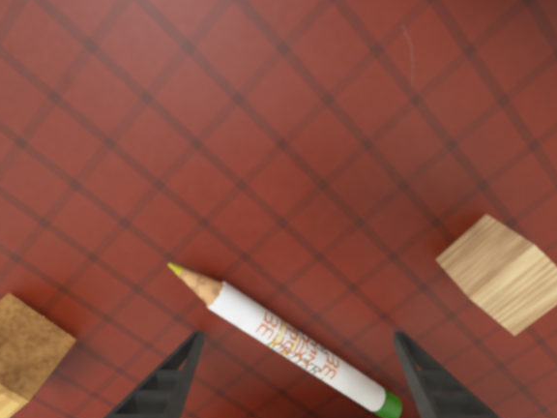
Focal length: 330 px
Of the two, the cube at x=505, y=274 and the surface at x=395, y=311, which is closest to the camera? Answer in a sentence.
The nearer to the camera, of the cube at x=505, y=274 and the surface at x=395, y=311, is the cube at x=505, y=274.

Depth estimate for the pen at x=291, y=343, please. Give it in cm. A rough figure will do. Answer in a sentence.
The depth of the pen at x=291, y=343 is 11 cm.

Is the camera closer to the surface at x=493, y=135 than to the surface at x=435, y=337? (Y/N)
Y

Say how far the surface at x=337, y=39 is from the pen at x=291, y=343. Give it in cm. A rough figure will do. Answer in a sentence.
Between the surface at x=337, y=39 and the pen at x=291, y=343, the distance is 9 cm.

